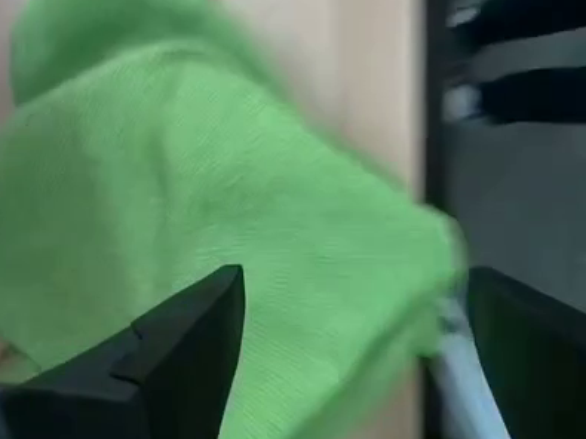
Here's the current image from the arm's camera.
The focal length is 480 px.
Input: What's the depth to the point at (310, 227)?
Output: That's 0.187 m.
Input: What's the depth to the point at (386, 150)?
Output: That's 0.268 m.
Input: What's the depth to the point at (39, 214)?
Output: That's 0.200 m.
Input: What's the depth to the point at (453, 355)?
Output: That's 0.282 m.
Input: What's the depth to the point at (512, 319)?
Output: That's 0.084 m.
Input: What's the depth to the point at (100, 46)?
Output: That's 0.210 m.
